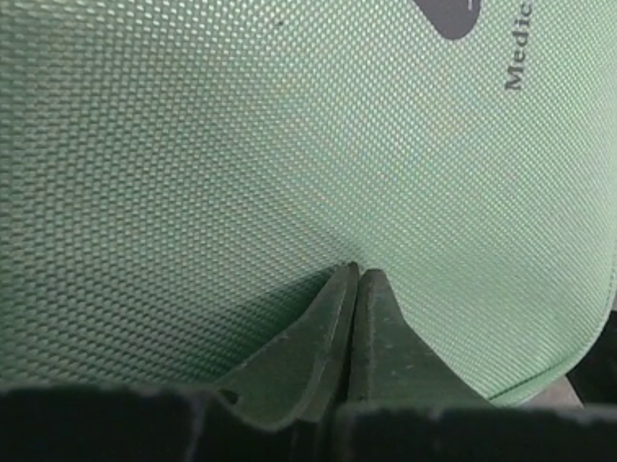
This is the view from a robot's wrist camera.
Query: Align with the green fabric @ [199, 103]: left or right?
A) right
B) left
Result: B
